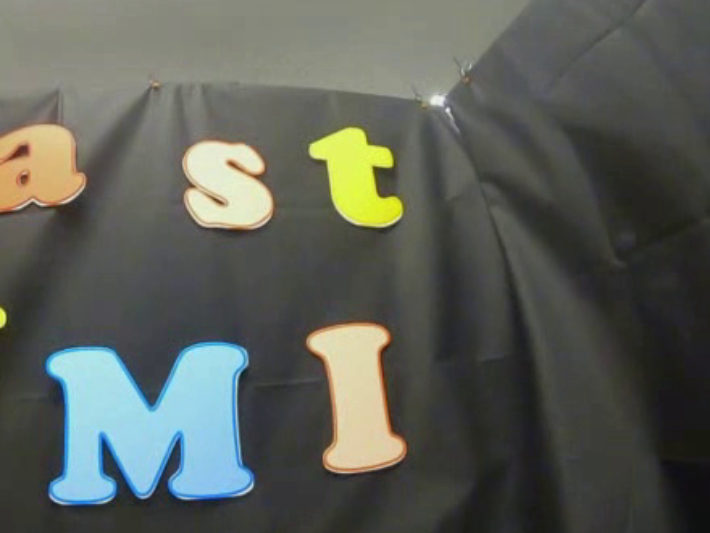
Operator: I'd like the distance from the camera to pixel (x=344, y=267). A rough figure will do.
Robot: About 41 inches
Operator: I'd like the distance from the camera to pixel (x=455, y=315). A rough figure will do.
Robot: About 42 inches
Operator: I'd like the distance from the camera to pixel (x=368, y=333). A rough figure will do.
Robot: About 39 inches
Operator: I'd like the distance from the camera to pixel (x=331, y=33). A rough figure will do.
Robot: About 97 inches
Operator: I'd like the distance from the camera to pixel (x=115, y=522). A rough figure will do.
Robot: About 26 inches
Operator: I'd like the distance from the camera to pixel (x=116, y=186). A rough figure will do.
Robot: About 38 inches
